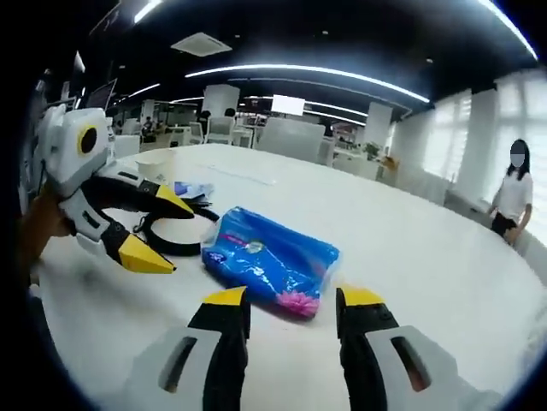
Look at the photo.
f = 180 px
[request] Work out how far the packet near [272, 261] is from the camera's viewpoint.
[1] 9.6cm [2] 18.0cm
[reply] [2]
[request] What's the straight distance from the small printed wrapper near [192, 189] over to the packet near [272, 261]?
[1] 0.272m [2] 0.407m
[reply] [1]
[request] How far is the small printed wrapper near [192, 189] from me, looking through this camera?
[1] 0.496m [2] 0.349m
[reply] [2]
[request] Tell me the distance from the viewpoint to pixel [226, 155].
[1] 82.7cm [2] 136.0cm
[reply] [1]
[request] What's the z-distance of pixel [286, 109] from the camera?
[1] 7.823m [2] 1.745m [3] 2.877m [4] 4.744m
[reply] [3]
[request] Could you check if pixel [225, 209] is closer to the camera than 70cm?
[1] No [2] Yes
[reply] [2]
